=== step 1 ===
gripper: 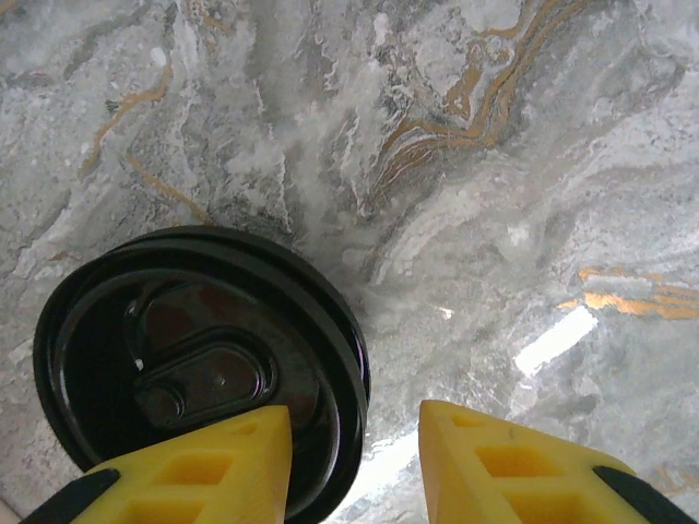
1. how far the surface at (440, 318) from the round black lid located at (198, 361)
2.9 inches.
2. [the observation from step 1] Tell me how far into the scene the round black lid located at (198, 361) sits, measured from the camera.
4.8 inches.
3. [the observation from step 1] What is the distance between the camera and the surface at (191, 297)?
4.7 inches.
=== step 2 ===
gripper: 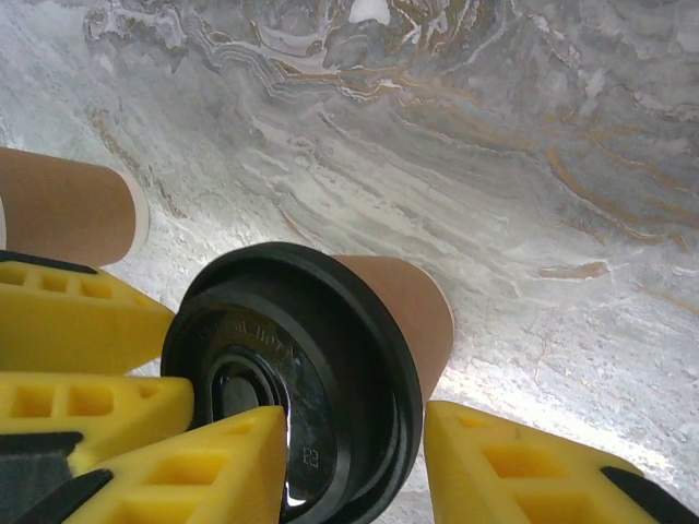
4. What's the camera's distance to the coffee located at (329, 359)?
3.9 inches.
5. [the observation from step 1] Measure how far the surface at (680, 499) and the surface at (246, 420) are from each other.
6.1 inches.
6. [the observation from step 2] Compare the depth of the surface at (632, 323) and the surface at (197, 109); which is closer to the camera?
The surface at (632, 323).
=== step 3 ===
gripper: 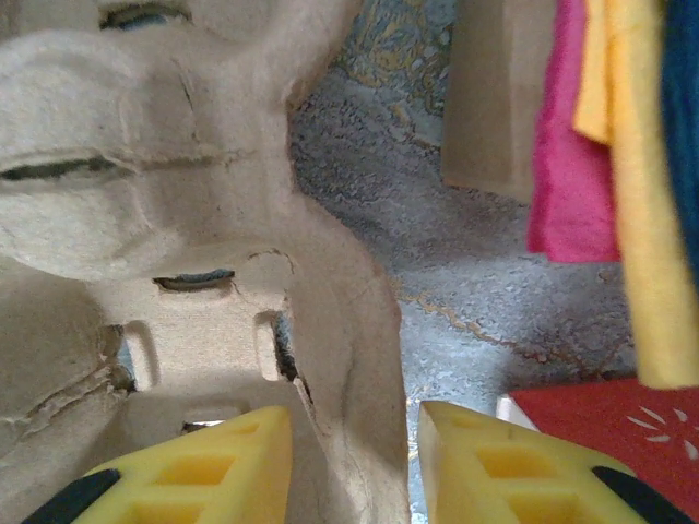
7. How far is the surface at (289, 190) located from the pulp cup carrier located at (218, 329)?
2.6 inches.
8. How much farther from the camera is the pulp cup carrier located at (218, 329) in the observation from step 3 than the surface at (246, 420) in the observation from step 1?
1.6 inches.
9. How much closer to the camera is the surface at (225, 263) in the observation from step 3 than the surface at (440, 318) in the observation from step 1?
1.1 inches.
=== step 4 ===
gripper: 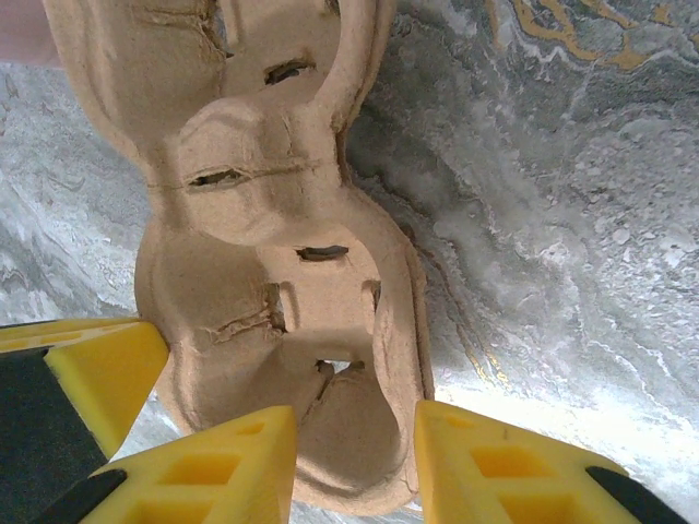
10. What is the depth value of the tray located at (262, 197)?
4.4 inches.
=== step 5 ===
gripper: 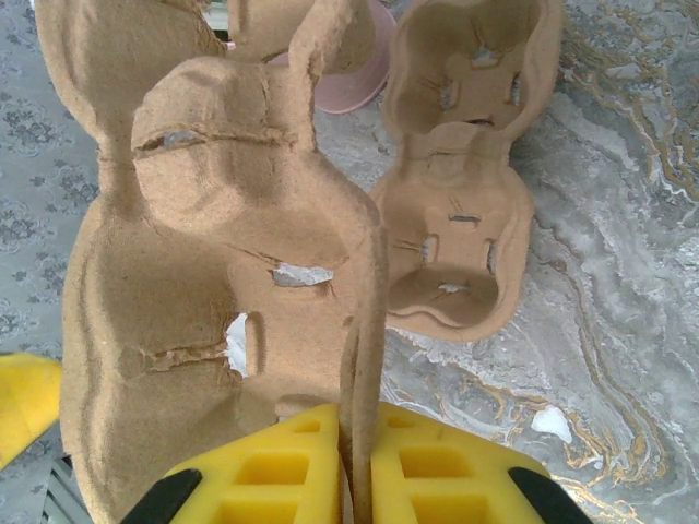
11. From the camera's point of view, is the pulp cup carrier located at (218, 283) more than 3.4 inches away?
Yes.
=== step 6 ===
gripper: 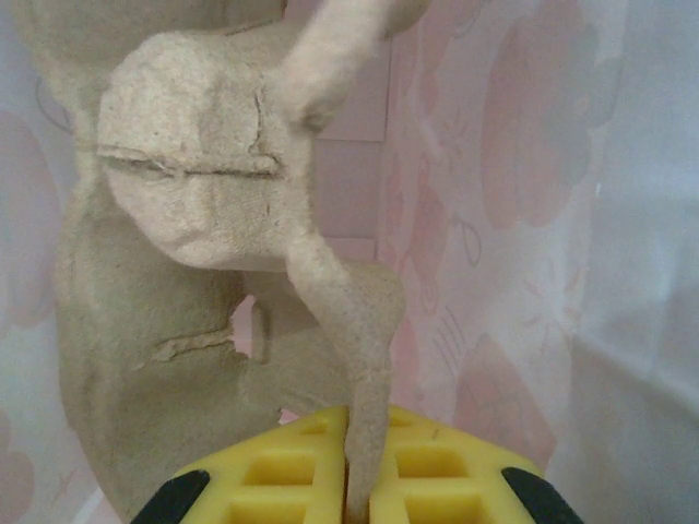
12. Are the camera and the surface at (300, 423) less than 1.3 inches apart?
No.
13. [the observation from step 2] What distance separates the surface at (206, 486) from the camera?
2.4 inches.
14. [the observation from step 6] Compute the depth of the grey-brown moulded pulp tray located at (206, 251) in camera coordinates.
2.9 inches.
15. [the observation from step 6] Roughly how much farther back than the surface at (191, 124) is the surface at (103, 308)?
1.7 inches.
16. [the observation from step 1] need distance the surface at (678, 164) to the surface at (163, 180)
5.9 inches.
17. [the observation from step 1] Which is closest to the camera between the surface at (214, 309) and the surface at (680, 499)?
The surface at (214, 309).
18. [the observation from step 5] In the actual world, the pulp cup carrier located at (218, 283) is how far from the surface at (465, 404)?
7.8 inches.
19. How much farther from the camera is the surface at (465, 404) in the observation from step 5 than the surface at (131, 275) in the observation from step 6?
6.4 inches.
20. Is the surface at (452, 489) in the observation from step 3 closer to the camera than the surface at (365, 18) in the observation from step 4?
Yes.
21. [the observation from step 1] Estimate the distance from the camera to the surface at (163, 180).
5.2 inches.
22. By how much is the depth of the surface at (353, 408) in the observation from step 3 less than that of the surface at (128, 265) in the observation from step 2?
8.8 inches.
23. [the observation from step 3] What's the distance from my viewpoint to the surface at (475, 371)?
5.3 inches.
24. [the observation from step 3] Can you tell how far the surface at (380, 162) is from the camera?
4.6 inches.
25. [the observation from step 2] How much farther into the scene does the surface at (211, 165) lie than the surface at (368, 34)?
2.2 inches.
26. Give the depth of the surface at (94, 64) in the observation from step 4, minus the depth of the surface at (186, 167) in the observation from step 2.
-5.4 inches.
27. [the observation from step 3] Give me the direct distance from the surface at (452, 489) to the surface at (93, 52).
3.5 inches.
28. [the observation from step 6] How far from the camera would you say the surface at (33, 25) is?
3.5 inches.
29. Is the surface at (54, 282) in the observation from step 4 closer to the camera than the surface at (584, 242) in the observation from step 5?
No.
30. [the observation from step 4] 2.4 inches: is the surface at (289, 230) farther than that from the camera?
Yes.
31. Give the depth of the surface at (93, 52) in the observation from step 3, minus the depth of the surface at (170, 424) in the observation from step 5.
-2.4 inches.
